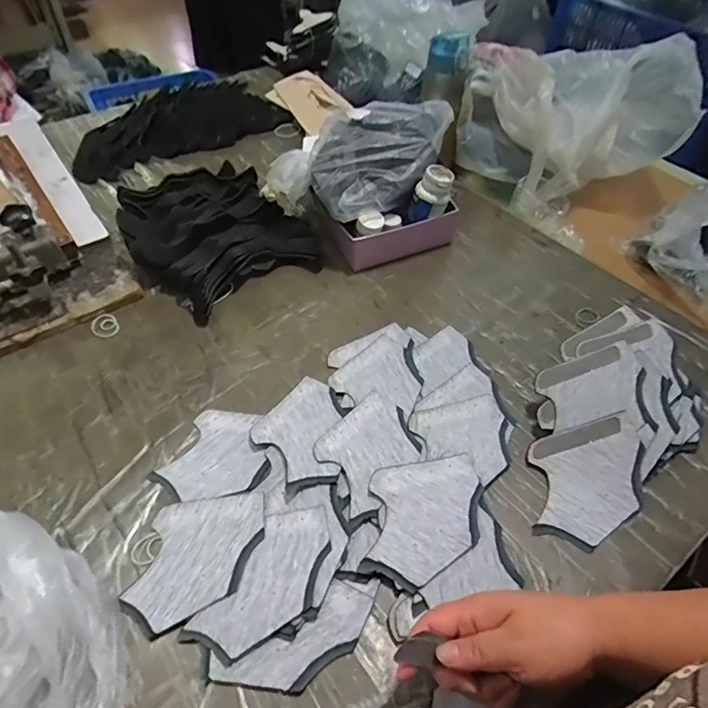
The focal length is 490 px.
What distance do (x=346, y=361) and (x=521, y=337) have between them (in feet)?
0.757

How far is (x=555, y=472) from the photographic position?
0.489m

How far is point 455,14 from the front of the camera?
3.179ft

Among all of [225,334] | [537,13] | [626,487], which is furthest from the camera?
[537,13]

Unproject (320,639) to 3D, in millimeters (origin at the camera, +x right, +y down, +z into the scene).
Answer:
(-27, 233, 396)

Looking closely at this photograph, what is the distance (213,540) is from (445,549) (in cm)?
21.1

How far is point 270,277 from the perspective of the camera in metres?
0.698

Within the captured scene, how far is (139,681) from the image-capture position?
384mm

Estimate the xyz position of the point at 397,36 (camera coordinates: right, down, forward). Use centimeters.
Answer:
(8.6, -62.9, 96.1)

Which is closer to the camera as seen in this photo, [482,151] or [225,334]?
[225,334]

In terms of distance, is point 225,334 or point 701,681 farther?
point 225,334

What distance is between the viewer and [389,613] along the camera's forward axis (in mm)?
409

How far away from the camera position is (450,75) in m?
0.774

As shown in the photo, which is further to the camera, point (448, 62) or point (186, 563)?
point (448, 62)

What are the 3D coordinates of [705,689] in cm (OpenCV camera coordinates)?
(18.7, 17.8, 25.7)

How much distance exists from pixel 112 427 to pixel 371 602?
337 millimetres

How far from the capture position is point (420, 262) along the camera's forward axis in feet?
2.302

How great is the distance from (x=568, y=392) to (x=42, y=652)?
516 millimetres

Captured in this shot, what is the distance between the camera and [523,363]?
592 mm

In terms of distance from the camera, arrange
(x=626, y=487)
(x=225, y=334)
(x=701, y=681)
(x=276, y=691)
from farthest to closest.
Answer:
(x=225, y=334), (x=626, y=487), (x=276, y=691), (x=701, y=681)

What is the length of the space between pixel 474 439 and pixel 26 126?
0.965 metres

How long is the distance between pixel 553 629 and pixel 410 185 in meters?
0.541

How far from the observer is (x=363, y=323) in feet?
2.079
